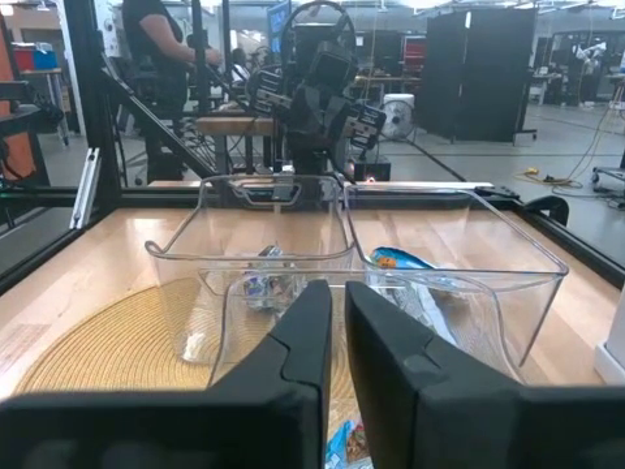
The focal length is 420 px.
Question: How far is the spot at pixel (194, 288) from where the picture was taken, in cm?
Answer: 32.7

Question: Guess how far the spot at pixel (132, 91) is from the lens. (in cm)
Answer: 70.8

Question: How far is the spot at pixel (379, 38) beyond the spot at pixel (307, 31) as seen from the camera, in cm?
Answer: 429.4

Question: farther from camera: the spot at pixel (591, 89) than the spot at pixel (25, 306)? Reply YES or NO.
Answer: YES

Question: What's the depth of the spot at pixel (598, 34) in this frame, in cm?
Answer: 471.2

